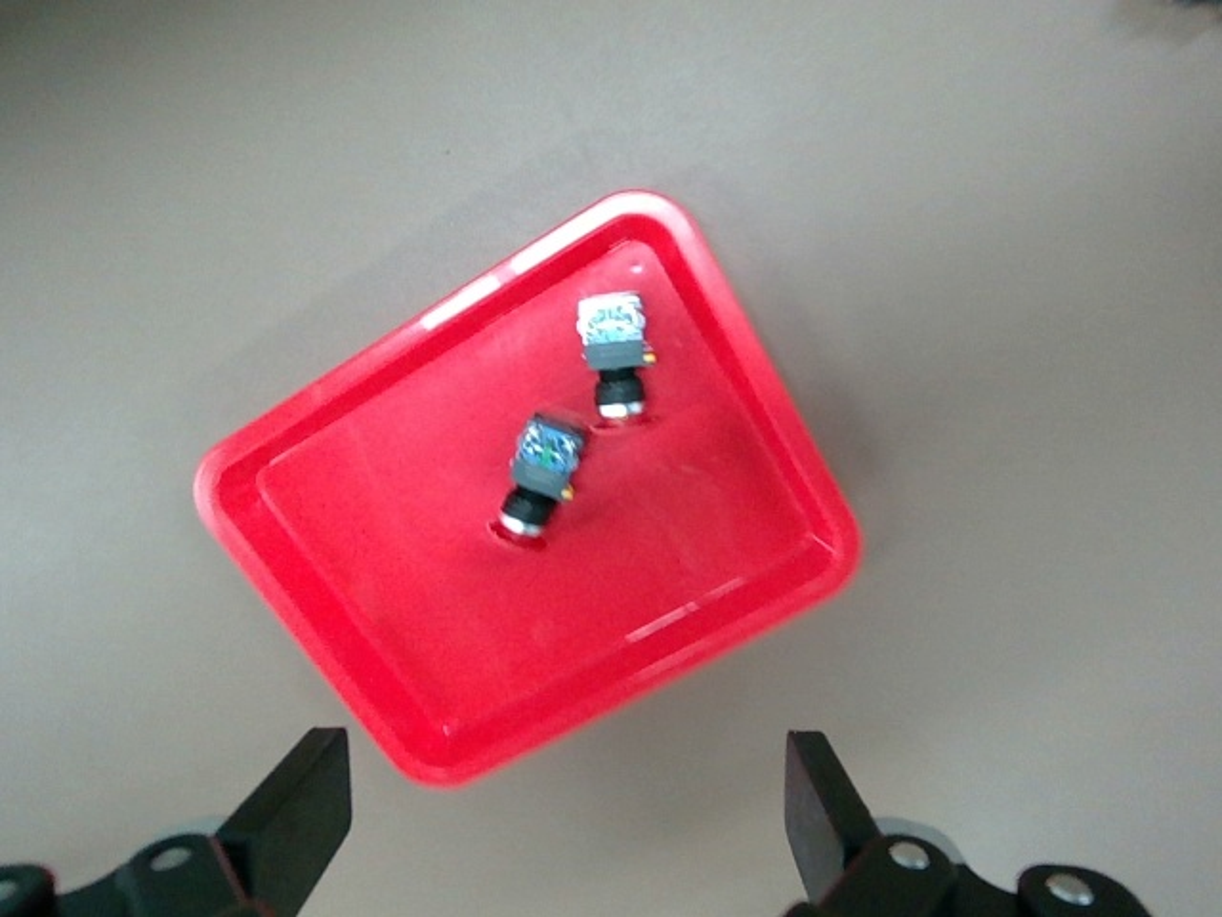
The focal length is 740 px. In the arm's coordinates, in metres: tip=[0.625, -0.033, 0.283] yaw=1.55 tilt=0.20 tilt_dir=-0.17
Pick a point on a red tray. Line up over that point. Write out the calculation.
Red tray: pixel (468, 644)
Going straight down, the gripper lands at: (614, 434)
Gap right in the image ≈ -0.096 m
Gap up in the image ≈ -0.139 m
Image right, in the arm's axes = (cos(yaw), sin(yaw)) = (cos(1.55), sin(1.55)) = (0.021, 1.000)
Image up, in the arm's axes = (-sin(yaw), cos(yaw)) = (-1.000, 0.021)
Move = gap right × image right + gap up × image up = -0.096 × (0.021, 1.000) + (-0.139) × (-1.000, 0.021) = (0.137, -0.099) m
New position = tip + move = (0.625, -0.033) + (0.137, -0.099) = (0.762, -0.132) m
Distance to move = √(0.137² + (-0.099)²) = 0.169 m
Lined up before the move (within 0.02 m)? 0.169 ≥ 0.02, so no
